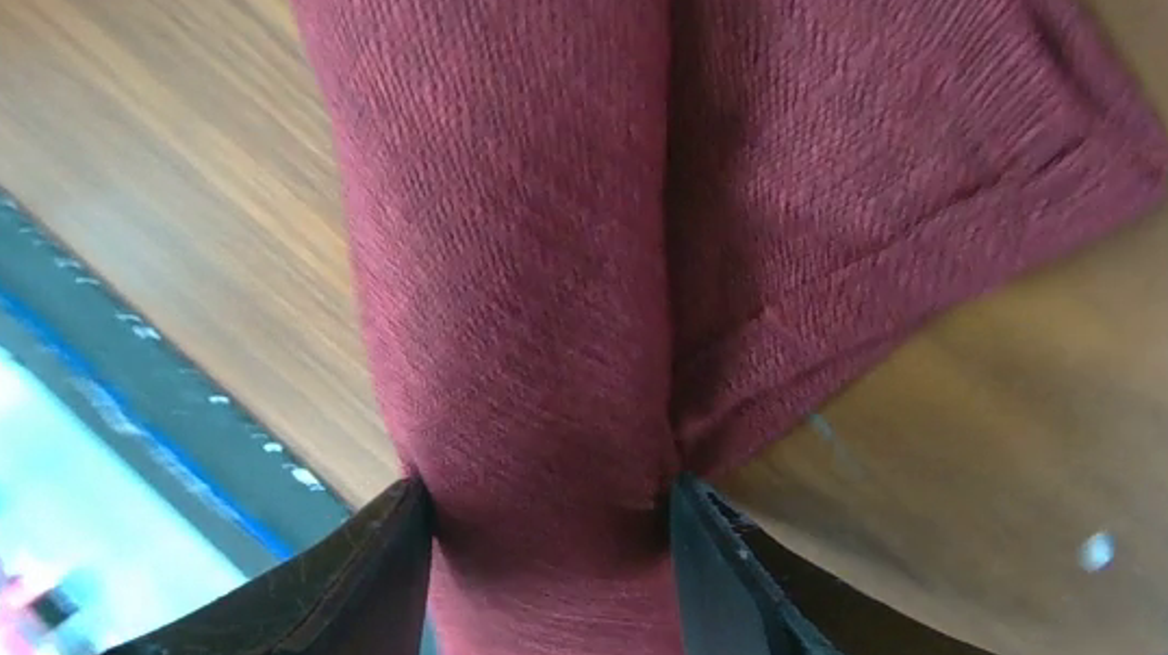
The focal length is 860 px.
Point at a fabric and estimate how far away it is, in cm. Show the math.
Location: (693, 124)
Edges: (360, 310), (1157, 121)
Size in the image = √((1157 − 360)² + (310 − 121)²) = 819 px
Real size ≈ 9.9 cm
Depth = focal length × real size ÷ size in the image = 860 × 9.9 ÷ 819 = 10.4 cm
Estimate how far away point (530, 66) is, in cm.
9.7
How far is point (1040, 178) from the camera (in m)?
0.091
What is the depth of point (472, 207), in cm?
10.7
